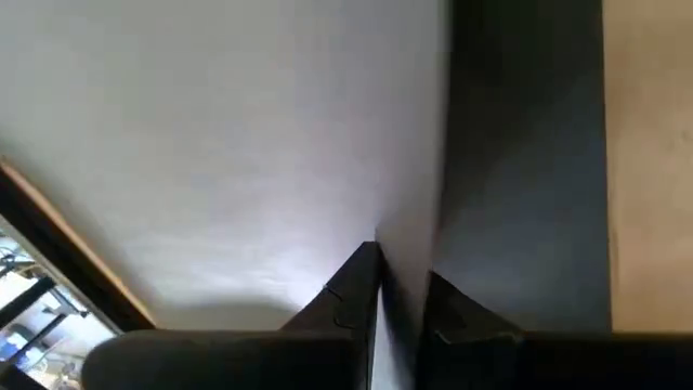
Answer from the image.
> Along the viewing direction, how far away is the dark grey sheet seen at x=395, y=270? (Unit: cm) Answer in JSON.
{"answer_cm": 8.5}
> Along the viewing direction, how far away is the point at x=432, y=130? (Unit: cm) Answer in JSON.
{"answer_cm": 11.8}
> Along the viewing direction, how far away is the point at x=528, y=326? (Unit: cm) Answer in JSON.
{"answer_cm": 15.8}
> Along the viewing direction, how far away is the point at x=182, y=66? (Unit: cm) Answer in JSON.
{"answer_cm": 13.4}
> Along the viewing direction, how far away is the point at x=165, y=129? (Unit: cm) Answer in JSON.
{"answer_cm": 15.6}
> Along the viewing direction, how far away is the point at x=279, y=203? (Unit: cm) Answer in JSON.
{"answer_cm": 16.3}
